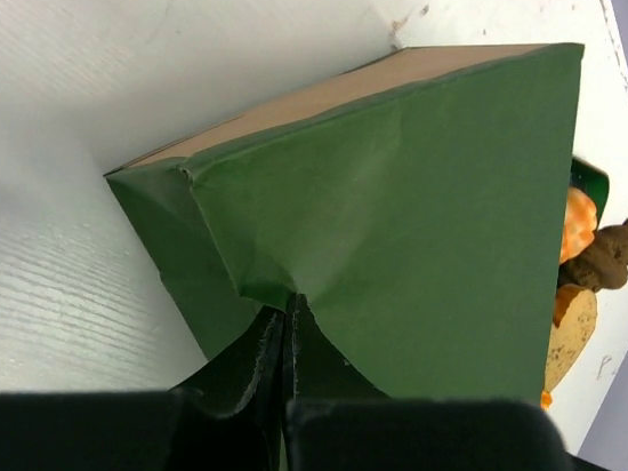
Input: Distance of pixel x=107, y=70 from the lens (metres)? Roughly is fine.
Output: Close to 0.19 m.
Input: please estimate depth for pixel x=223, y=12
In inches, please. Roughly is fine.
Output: Close to 9 in.
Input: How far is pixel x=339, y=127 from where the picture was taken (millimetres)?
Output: Roughly 144 mm from the viewpoint.
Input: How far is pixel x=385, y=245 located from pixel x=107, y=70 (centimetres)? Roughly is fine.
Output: Straight line: 14 cm.
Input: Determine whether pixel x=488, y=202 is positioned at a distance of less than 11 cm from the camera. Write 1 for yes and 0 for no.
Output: 0
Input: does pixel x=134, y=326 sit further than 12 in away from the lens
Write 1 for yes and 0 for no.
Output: 0
